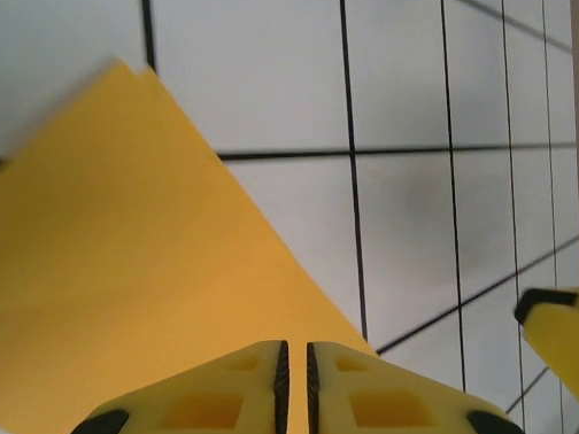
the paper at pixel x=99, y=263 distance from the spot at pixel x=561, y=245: 18 inches.
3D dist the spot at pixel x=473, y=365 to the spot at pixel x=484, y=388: 1 inch.
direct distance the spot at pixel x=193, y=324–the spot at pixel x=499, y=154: 11 inches.
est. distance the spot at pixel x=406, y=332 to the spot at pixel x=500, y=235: 6 inches.
